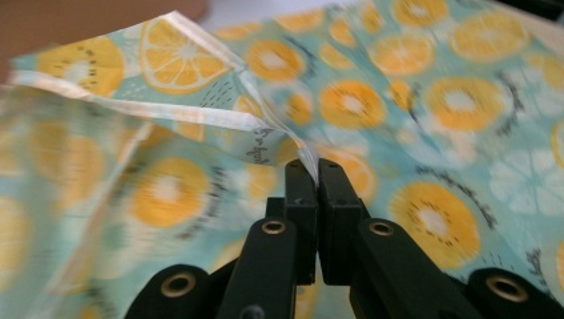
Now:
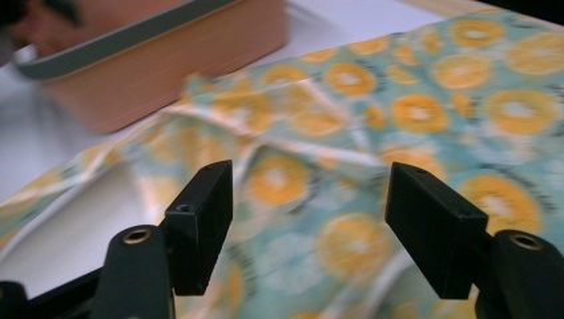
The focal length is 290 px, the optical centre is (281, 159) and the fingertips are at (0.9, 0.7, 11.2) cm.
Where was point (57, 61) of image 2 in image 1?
out of view
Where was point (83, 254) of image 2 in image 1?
out of view
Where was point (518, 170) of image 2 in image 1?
[458, 175]
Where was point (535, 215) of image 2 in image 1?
[476, 232]
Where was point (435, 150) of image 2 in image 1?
[368, 151]
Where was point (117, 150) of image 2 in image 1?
out of view
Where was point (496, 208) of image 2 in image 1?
[434, 223]
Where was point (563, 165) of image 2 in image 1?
[507, 169]
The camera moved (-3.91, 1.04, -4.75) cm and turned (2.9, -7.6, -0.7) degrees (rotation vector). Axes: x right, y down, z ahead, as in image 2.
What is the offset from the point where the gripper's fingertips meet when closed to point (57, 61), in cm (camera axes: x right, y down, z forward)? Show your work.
Same point in image 1: out of view, so can't triangulate
Depth by eye ≈ 21.9 cm
Right of the camera ≈ -17.1 cm
Down from the camera ≈ -7.5 cm
From the fingertips = (right, down, depth) - fingertips = (-17.1, -7.5, 21.9) - (0.9, 0.7, 11.2) = (-18.0, -8.2, 10.7) cm
Between the fingers? no
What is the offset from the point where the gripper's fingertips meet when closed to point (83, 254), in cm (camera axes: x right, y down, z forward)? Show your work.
Same point in image 1: out of view, so can't triangulate
Depth by eye ≈ 20.3 cm
Right of the camera ≈ -14.0 cm
Down from the camera ≈ 6.8 cm
From the fingertips = (right, down, depth) - fingertips = (-14.0, 6.8, 20.3) - (0.9, 0.7, 11.2) = (-14.9, 6.1, 9.1) cm
Between the fingers? no
